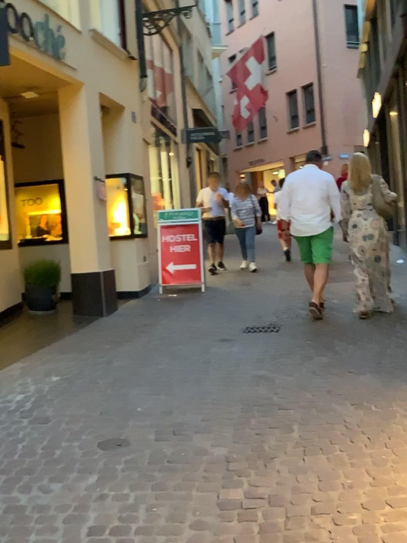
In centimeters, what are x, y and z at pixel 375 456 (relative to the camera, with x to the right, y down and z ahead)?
(82, 88, 349)

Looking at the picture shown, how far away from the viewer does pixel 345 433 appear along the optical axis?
12.6 feet

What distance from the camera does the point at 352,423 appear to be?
3.98 meters

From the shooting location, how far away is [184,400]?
4644 mm

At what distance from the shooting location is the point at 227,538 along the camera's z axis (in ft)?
9.31

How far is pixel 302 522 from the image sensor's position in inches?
115

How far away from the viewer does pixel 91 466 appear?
363 centimetres

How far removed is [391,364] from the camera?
16.6 ft

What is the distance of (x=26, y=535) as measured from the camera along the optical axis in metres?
2.91

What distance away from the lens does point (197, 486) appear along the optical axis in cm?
334
